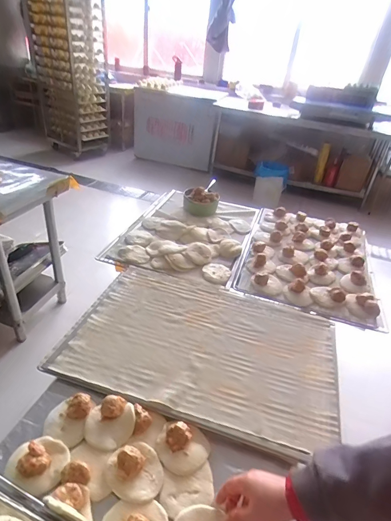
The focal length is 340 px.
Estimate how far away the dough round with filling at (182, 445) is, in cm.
59.3
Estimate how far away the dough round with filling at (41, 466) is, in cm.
54.1
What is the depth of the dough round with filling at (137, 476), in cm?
54.4
